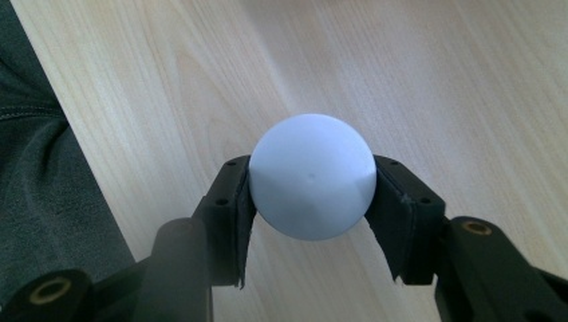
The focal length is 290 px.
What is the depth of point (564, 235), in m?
0.141
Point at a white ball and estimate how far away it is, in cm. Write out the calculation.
Location: (312, 168)
Opposite edges: (249, 177), (375, 177)
Span in the image = 375 − 249 = 126 px
Physical span ≈ 3.9 cm
Depth = focal length × physical span / span in the image = 290 × 3.9 / 126 = 9.0 cm
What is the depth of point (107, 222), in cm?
22.4
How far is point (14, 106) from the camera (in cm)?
25.2
